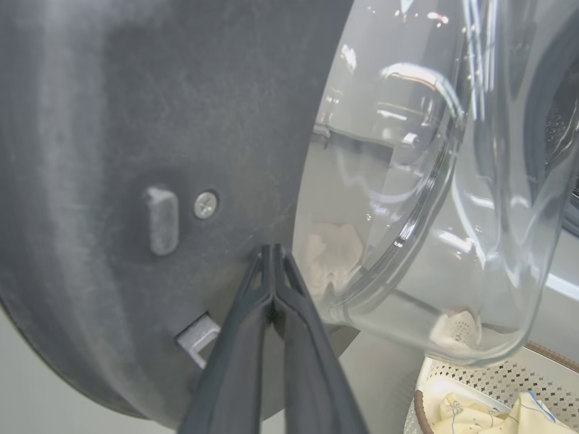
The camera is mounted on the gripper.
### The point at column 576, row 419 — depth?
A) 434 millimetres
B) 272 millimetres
A

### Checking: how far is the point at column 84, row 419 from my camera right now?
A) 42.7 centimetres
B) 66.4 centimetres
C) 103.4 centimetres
A

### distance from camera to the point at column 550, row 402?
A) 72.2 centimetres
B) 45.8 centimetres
B

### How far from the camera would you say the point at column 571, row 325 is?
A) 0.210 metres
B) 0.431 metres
B

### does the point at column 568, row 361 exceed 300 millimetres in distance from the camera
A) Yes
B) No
A

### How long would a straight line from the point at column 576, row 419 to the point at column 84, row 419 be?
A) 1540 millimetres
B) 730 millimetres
B

